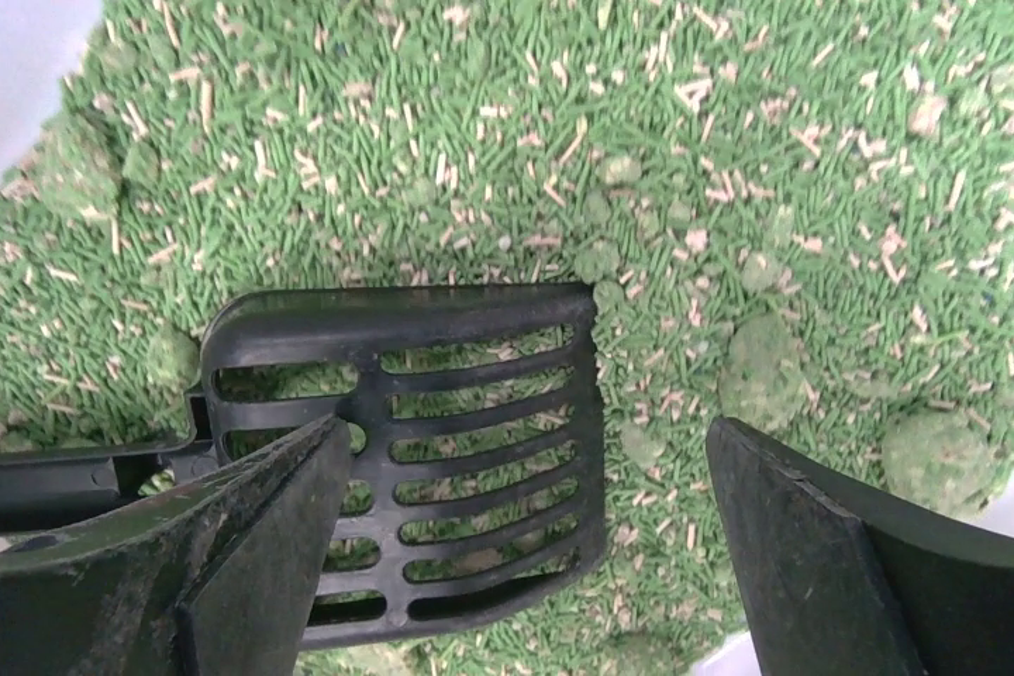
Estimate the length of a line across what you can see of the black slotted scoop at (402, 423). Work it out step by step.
Real size ≈ 9.6 cm
Edge pixels: (394, 288), (417, 636)
Apparent size = √((417 - 394)² + (636 - 288)²) = 349 px
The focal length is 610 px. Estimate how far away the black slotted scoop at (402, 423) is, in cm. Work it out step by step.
Depth = focal length · real size / apparent size = 610 · 9.6 / 349 = 16.8 cm
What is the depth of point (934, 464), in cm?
17.1
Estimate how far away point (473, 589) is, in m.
0.171
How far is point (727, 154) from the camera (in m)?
0.155
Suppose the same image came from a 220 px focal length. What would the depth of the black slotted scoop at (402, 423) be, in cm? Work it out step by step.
Depth = focal length · real size / apparent size = 220 · 9.6 / 349 = 6.1 cm
